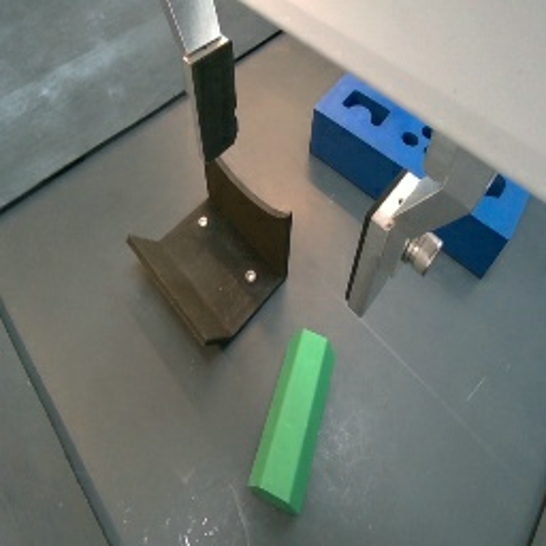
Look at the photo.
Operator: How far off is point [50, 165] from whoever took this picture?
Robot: About 0.397 m.
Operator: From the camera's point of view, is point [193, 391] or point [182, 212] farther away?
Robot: Point [182, 212].
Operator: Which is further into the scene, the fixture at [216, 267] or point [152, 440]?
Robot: The fixture at [216, 267].
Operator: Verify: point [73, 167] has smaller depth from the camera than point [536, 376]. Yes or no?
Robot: No.
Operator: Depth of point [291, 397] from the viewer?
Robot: About 0.256 m.
